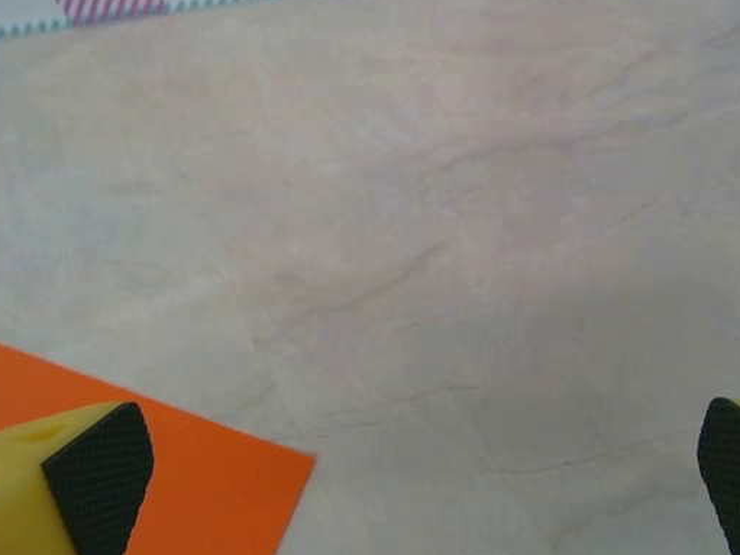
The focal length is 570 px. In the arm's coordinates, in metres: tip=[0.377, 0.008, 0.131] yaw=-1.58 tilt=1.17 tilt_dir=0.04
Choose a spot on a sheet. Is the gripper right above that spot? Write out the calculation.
Sheet: pixel (206, 481)
Spot straight below the gripper: below the image
Error right in the image ≈ -0.097 m
Error up in the image ≈ 0.030 m
Image right, in the arm's axes = (cos(yaw), sin(yaw)) = (cos(-1.58), sin(-1.58)) = (-0.009, -1.000)
Image up, in the arm's axes = (-sin(yaw), cos(yaw)) = (1.000, -0.009)
Move = error right × image right + error up × image up = -0.097 × (-0.009, -1.000) + 0.030 × (1.000, -0.009) = (0.031, 0.097) m
Target = tip + move = (0.377, 0.008) + (0.031, 0.097) = (0.408, 0.105) m
Distance to move = √(0.031² + 0.097²) = 0.102 m
Lined up (within 0.02 m)? 0.102 ≥ 0.02, so no
